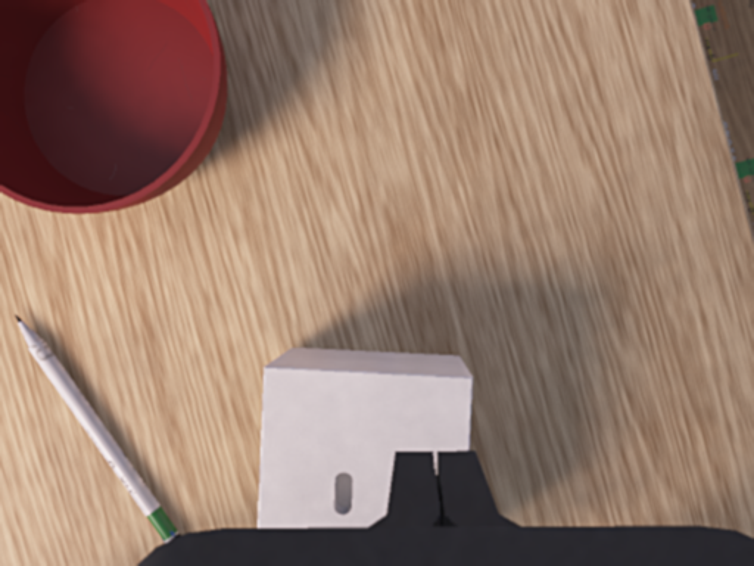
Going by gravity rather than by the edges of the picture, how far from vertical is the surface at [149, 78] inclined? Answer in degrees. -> 90°.
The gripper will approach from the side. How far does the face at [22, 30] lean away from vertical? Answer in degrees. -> 17°.
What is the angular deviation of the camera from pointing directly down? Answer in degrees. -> 3°.
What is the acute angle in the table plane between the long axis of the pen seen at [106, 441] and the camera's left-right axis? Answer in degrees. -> 55°.
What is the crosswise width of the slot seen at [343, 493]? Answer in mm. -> 7 mm.
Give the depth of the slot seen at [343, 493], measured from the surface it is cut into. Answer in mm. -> 8 mm.
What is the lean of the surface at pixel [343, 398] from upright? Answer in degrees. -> 90°.
